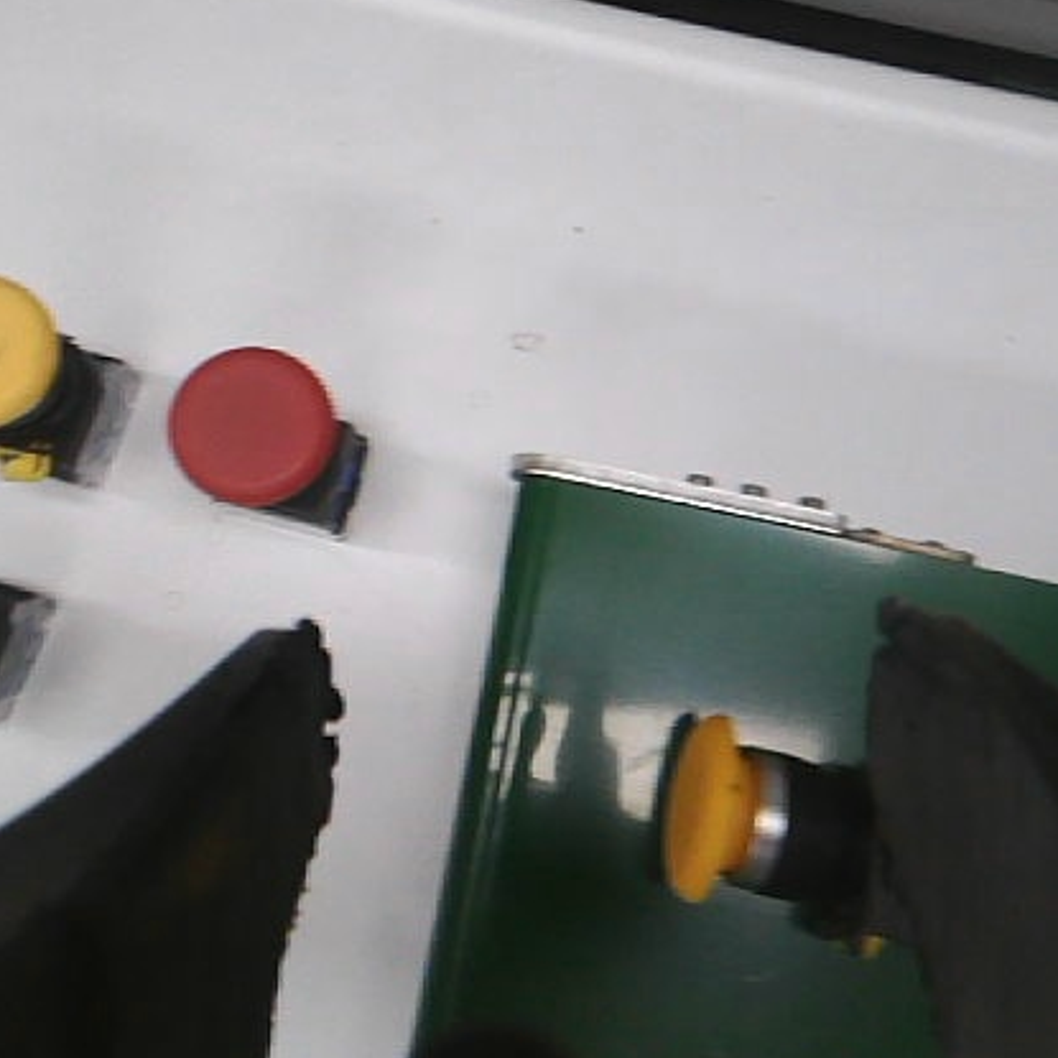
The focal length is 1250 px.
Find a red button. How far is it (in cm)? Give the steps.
Location: (253, 427)
Edge pixels: (208, 360), (297, 493)
Size in the image = √((297 − 208)² + (493 − 360)²) = 160 px
Physical size ≈ 3.8 cm
Depth = focal length × physical size / size in the image = 1250 × 3.8 / 160 = 29.7 cm
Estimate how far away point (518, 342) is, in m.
0.382
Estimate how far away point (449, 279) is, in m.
0.385
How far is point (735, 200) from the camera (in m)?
0.399
